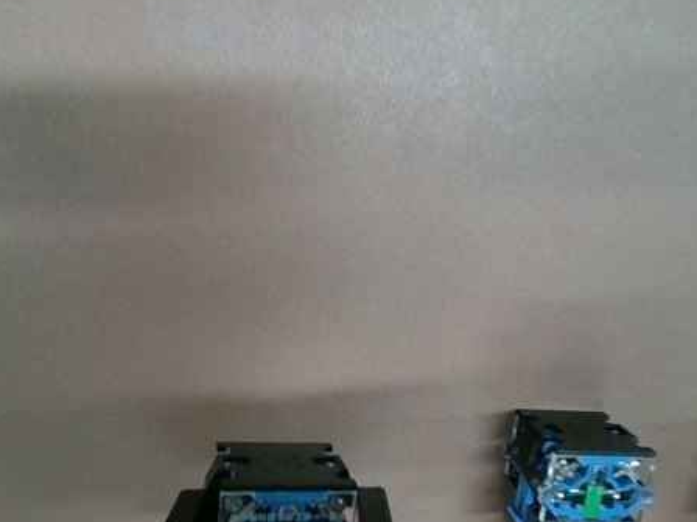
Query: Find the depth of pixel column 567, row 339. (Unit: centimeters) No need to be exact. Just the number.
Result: 19
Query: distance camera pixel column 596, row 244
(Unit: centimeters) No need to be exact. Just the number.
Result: 18
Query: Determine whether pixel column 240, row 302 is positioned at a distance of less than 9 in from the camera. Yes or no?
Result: yes
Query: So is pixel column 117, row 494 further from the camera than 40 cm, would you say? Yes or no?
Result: no
